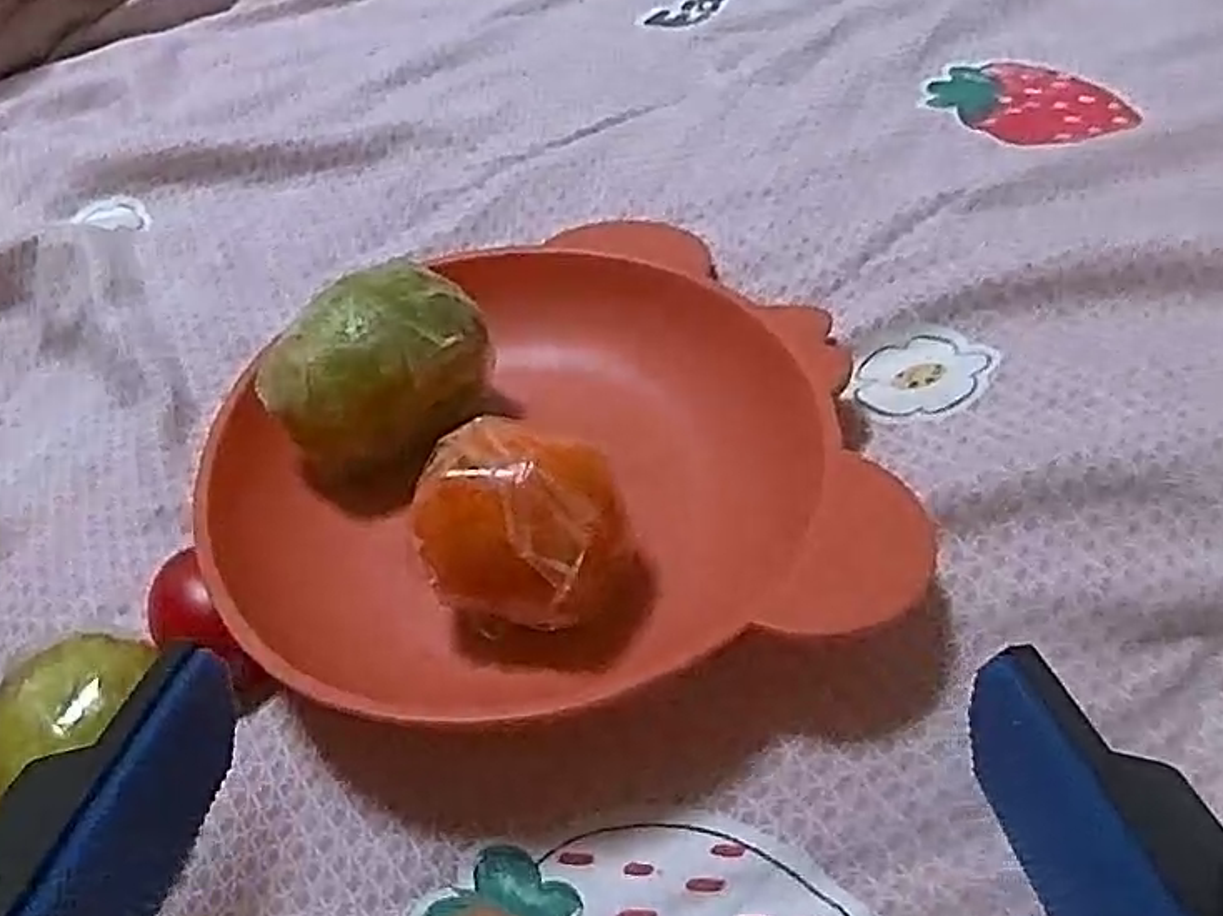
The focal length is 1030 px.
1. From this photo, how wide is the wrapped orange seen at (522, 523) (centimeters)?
3.8 centimeters
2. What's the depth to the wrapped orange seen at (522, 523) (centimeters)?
17.9 centimeters
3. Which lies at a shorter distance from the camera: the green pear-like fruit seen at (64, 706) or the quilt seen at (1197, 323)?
The green pear-like fruit
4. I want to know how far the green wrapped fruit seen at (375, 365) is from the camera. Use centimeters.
22.5 centimeters
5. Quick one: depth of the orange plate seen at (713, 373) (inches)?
9.4 inches
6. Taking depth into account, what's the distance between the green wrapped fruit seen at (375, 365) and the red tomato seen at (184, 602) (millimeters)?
68 millimeters
